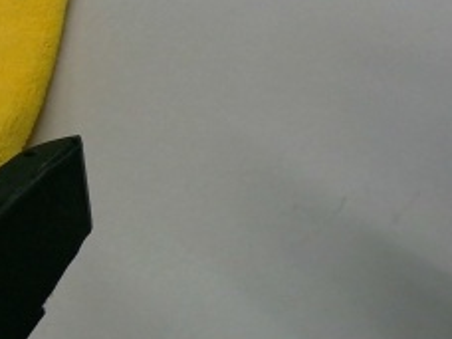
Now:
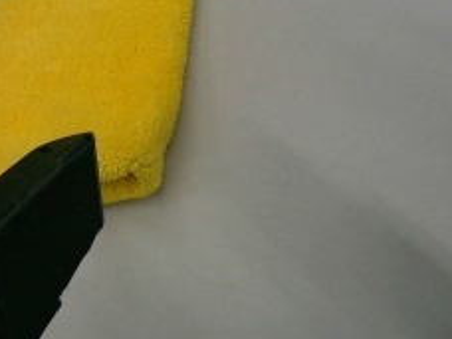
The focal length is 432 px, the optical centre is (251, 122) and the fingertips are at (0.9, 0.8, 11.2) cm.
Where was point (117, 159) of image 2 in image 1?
out of view
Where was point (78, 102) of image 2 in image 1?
out of view
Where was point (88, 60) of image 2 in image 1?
out of view
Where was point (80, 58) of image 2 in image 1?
out of view
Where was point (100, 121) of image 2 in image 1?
out of view
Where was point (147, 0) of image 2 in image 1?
[19, 31]
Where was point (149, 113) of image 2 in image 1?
[3, 113]
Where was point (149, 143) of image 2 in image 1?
out of view
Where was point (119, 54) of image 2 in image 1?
out of view
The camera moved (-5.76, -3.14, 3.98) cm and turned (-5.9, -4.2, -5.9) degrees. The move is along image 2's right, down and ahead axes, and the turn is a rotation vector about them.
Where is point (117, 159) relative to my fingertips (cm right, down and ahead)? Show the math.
Match in image 1: out of view, so can't triangulate
Depth by eye ≈ 14.7 cm
Right of the camera = (x - centre x) × depth / focal length = (117 - 251) × 14.7 / 432 = -4.6 cm
Down from the camera = (y - centre y) × depth / focal length = (159 - 122) × 14.7 / 432 = 1.3 cm
Offset = (right, down, depth) - fingertips = (-4.6, 1.3, 14.7) - (0.9, 0.8, 11.2) = (-5.5, 0.5, 3.5) cm
Between the fingers? no
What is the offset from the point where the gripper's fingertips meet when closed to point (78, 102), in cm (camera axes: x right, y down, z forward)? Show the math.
Match in image 1: out of view, so can't triangulate
Depth by eye ≈ 17.1 cm
Right of the camera = (x - centre x) × depth / focal length = (78 - 251) × 17.1 / 432 = -6.8 cm
Down from the camera = (y - centre y) × depth / focal length = (102 - 122) × 17.1 / 432 = -0.8 cm
Offset = (right, down, depth) - fingertips = (-6.8, -0.8, 17.1) - (0.9, 0.8, 11.2) = (-7.7, -1.6, 5.9) cm
Between the fingers? no
